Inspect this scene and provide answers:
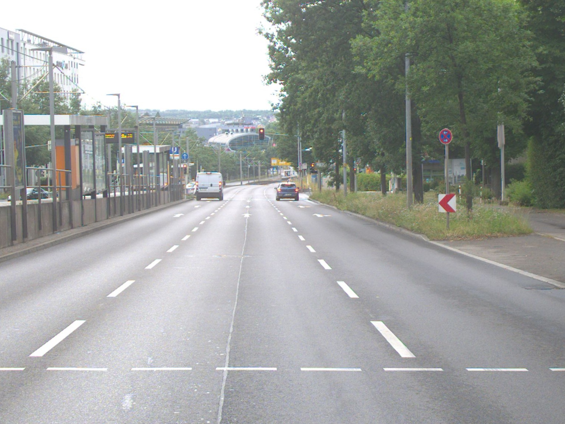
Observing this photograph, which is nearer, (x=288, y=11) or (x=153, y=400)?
(x=153, y=400)

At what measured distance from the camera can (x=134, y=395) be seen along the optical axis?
931 cm

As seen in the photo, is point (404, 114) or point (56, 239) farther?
point (404, 114)

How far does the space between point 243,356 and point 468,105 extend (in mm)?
27747

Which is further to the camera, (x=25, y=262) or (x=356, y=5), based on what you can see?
(x=356, y=5)

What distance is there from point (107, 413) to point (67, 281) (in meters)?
11.5

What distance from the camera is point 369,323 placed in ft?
47.5

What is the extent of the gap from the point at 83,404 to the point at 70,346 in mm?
3223

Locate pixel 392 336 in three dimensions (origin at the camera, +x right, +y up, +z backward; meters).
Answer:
(1.13, -1.27, -13.04)

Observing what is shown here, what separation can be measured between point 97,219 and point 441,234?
41.8 ft

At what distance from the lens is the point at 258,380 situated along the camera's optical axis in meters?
10.2

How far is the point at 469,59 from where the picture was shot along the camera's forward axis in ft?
122

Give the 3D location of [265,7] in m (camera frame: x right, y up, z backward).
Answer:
(-0.63, 7.49, -46.95)

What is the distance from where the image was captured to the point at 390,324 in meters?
14.3

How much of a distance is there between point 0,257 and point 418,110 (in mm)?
22066

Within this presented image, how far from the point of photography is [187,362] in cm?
1123

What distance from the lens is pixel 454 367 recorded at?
1095cm

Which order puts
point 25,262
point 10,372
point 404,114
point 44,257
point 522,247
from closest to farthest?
1. point 10,372
2. point 25,262
3. point 44,257
4. point 522,247
5. point 404,114

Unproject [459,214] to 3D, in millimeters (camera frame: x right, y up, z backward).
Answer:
(5295, -85, -38187)

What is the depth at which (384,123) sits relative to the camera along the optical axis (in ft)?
159

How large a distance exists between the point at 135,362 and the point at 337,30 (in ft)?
110

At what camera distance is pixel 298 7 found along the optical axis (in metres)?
43.6

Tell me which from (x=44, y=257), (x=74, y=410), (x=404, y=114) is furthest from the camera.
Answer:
(x=404, y=114)
